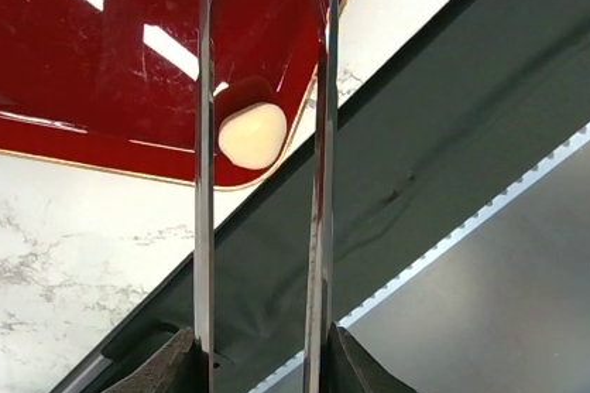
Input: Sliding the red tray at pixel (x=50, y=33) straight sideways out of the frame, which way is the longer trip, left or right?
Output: Right
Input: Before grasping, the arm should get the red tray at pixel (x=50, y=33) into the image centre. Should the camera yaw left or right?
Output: Left
